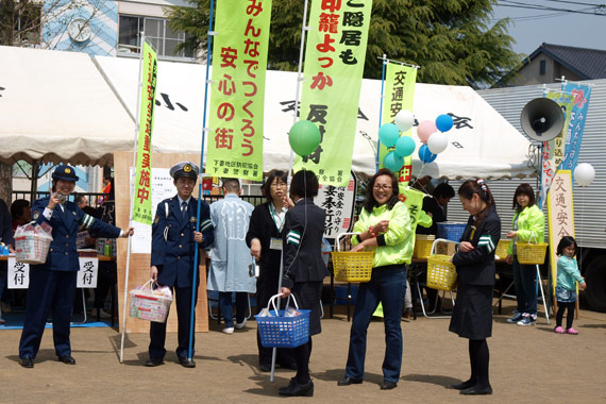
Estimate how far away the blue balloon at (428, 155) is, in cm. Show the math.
Opposite edges: (419, 147), (433, 161)
Actual size: about 28.5 cm
Apparent size = sqrt((433 - 419)^2 + (161 - 147)^2) = 20 px
Focal length: about 850 px
Distance from the camera = focal length * actual size / apparent size = 850 * 28.5 / 20 = 1211.2 cm
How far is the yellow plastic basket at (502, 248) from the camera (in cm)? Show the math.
Opposite edges: (504, 239), (500, 259)
Actual size: about 30.4 cm
Apparent size = sqrt((504 - 500)^2 + (259 - 239)^2) = 20 px
Distance from the camera = focal length * actual size / apparent size = 850 * 30.4 / 20 = 1292.0 cm
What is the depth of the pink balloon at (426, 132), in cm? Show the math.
Opposite edges: (433, 121), (418, 137)
Actual size: about 32.7 cm
Apparent size = sqrt((433 - 418)^2 + (137 - 121)^2) = 22 px
Distance from the camera = focal length * actual size / apparent size = 850 * 32.7 / 22 = 1263.4 cm
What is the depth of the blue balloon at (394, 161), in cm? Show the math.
Opposite edges: (384, 156), (401, 168)
Actual size: about 29.2 cm
Apparent size = sqrt((401 - 384)^2 + (168 - 156)^2) = 21 px
Distance from the camera = focal length * actual size / apparent size = 850 * 29.2 / 21 = 1181.9 cm
